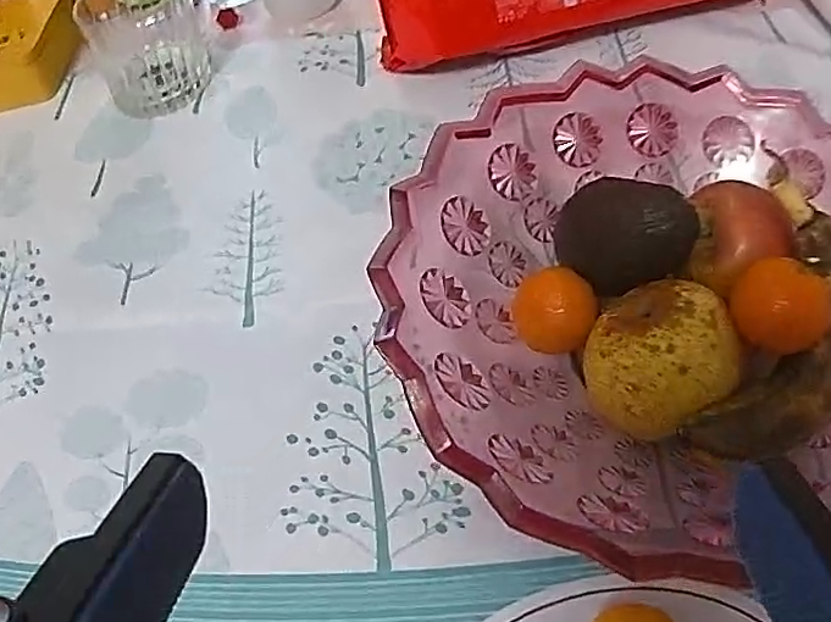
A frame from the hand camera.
> Is the width of the avocado @ 624,233 larger than 0.1 meters? (Y/N)
N
> In the camera view, which way is the pink fruit plate @ 502,415 from the apple @ 746,227: left or right?
left
> Given the location of the avocado @ 624,233, what camera-frame translation (left/right, up/down, forward/back) would bring the apple @ 746,227 to it? [m]
0.060 to the left / 0.004 down / 0.005 back
> To land on the pink fruit plate @ 502,415, should the apple @ 746,227 move up or down on screen?
down
